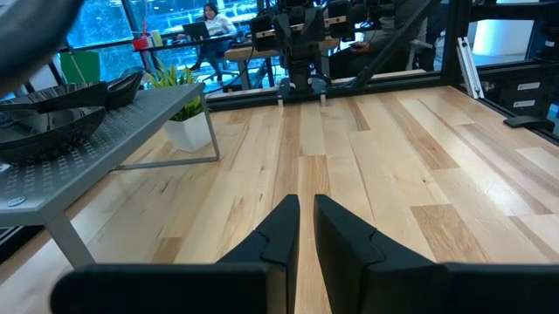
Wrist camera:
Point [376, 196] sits thirty-five centimetres from the camera.
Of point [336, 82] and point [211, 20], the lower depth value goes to point [336, 82].
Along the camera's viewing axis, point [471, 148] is forty-two centimetres out.
